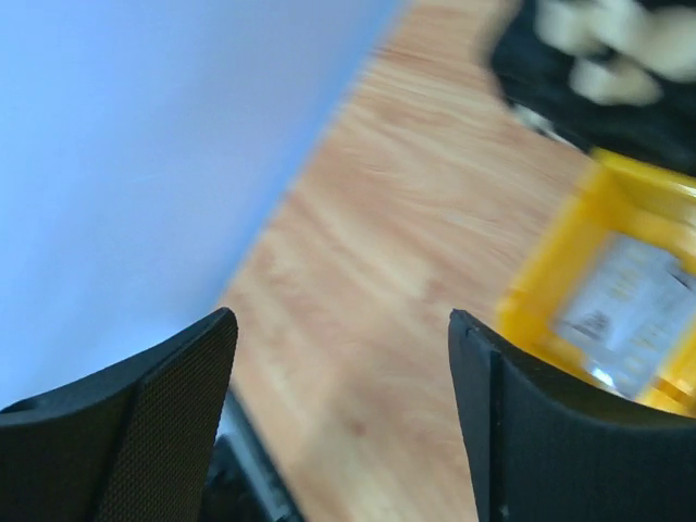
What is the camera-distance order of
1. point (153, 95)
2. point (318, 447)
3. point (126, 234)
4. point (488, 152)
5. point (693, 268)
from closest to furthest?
point (693, 268) < point (488, 152) < point (318, 447) < point (153, 95) < point (126, 234)

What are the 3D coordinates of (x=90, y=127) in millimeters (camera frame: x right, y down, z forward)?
(-307, -159, 563)

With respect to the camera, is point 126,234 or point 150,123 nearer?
point 150,123

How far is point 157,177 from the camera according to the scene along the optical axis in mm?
633

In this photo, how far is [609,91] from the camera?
0.875 feet

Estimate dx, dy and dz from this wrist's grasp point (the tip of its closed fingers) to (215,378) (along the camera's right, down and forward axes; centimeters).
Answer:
(-3.5, 1.4, -2.0)

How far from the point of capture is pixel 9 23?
1.570 feet

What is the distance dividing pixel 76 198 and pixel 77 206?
0.010m

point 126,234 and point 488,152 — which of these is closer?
point 488,152

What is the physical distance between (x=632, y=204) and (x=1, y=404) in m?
0.831

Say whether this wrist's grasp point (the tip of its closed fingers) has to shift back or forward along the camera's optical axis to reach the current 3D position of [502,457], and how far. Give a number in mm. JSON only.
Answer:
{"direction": "back", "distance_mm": 57}

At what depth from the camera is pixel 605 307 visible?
14.36 inches

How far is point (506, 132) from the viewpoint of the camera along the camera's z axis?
48.8 centimetres

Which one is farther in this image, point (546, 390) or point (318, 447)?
point (318, 447)

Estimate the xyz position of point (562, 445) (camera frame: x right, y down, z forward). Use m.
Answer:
(0.030, 0.026, 0.065)

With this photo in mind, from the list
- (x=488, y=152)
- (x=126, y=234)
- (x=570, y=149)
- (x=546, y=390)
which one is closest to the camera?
(x=546, y=390)

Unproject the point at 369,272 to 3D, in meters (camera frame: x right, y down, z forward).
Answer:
(0.026, 0.013, 0.558)

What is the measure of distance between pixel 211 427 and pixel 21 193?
574 millimetres

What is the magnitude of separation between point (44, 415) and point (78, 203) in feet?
2.033

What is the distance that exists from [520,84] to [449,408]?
0.295 metres

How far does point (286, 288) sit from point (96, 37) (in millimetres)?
369

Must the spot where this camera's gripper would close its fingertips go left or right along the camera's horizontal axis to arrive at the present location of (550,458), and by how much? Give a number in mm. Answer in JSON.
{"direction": "right", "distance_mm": 32}

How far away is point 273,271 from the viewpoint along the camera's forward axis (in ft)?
2.241

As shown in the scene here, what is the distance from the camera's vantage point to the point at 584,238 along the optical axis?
0.349m

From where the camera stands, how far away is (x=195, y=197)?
67.5 cm

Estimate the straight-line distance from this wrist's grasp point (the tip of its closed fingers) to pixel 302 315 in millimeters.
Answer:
468

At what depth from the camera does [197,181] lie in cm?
66.5
